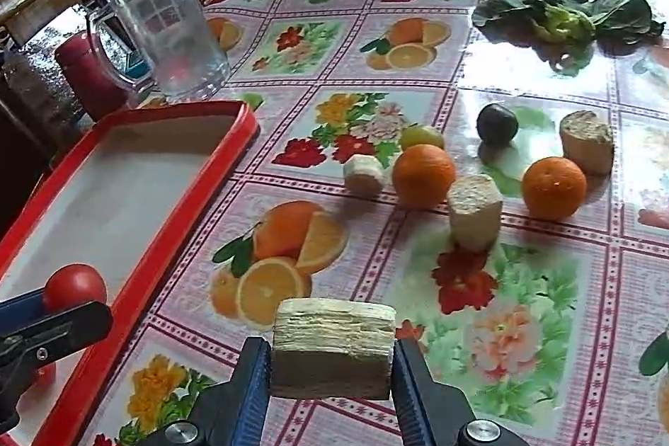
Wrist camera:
Between the red-rimmed tray and the red tomato located at (x=74, y=285), the greater distance from the camera belongs to the red-rimmed tray.
A grasp on the beige cut chunk located at (x=330, y=345) requires a jaw opening of about 0.031 meters.
The estimated depth of the beige cut chunk located at (x=330, y=345) from the camera is 0.109 meters.
